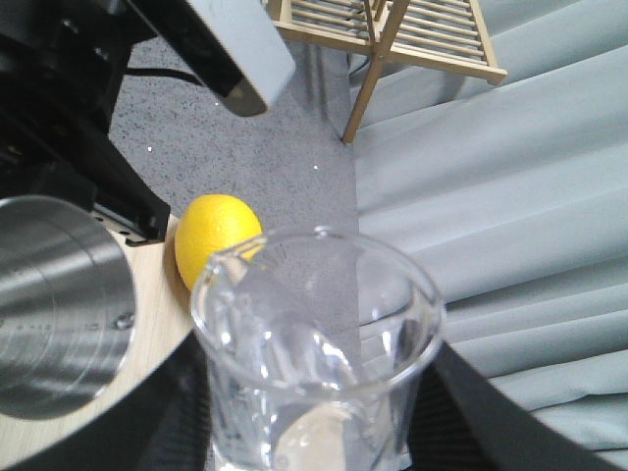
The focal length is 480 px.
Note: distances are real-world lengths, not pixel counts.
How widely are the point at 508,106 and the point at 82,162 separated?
0.69 meters

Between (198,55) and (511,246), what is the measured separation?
580 mm

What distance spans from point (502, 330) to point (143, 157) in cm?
45.1

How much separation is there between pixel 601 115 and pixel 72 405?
734mm

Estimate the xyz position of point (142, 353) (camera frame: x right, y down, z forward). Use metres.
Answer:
(-0.115, 0.084, 0.317)

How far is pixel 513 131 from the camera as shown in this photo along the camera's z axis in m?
0.71

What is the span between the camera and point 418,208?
0.76m

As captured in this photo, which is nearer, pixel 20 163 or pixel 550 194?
pixel 20 163

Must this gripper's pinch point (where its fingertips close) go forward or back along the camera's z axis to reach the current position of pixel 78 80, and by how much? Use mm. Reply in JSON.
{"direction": "forward", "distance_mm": 28}

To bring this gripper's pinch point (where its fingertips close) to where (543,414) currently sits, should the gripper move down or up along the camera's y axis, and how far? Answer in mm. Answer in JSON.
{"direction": "down", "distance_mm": 169}

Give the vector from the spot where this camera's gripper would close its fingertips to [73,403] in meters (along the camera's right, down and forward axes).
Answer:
(-0.061, 0.012, 0.002)

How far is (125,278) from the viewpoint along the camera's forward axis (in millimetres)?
132

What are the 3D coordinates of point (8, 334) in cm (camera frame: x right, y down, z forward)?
(-7.6, 2.7, 11.9)

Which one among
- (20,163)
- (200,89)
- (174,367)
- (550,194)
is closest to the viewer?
(174,367)

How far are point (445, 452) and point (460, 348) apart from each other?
0.55 metres

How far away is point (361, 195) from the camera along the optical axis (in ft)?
2.69

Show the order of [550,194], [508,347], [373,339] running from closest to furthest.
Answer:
[373,339], [508,347], [550,194]

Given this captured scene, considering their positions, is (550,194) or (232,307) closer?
(232,307)

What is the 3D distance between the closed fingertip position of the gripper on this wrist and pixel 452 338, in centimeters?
53.8

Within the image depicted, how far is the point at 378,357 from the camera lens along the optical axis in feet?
0.38

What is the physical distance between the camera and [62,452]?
6.5 centimetres

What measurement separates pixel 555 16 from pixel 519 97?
0.15 metres

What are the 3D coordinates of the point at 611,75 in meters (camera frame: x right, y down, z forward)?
(0.402, -0.205, 0.661)

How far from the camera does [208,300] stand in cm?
10.0

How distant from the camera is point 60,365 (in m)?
0.12

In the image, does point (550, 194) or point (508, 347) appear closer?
point (508, 347)

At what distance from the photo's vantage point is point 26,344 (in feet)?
0.40
